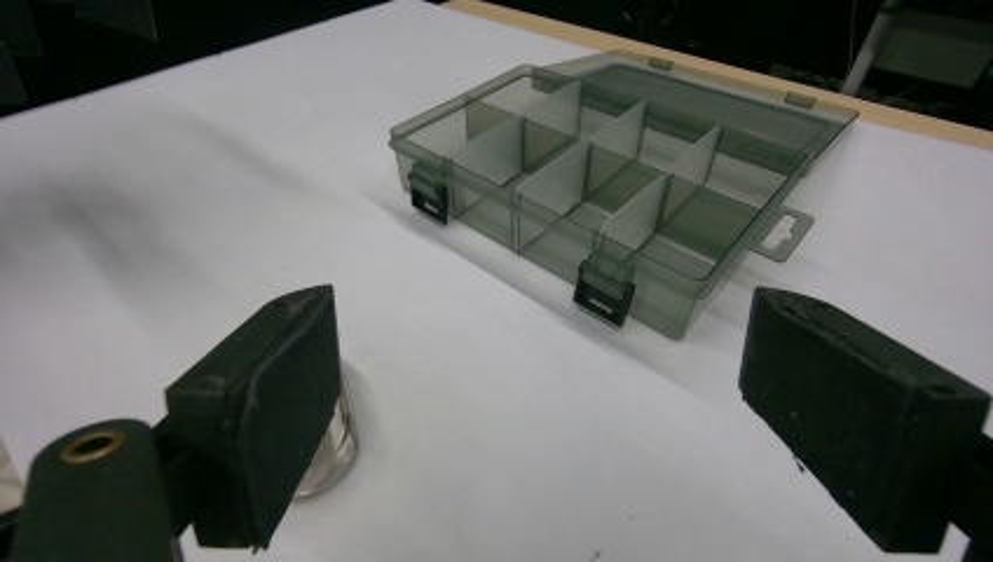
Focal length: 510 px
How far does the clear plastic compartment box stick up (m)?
Approx. 0.043 metres.
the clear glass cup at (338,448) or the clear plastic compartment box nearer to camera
The clear glass cup.
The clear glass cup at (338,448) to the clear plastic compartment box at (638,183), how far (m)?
Approx. 0.200 metres.
